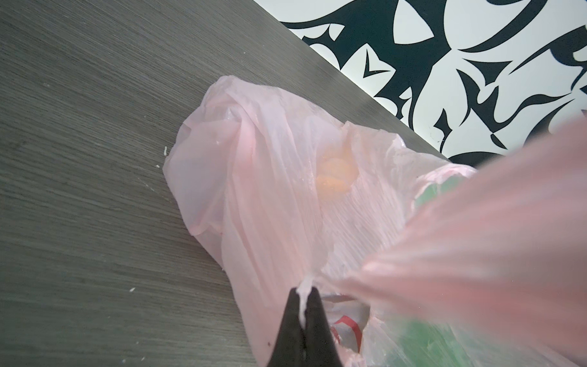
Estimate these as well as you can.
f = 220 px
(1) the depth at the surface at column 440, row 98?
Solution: approx. 0.611 meters
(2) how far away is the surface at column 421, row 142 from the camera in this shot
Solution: approx. 0.664 meters
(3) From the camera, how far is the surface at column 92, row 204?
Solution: approx. 0.177 meters
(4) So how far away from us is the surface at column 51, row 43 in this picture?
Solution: approx. 0.204 meters
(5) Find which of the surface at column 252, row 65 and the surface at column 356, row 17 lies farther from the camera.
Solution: the surface at column 356, row 17
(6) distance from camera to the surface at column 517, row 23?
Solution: approx. 0.459 meters
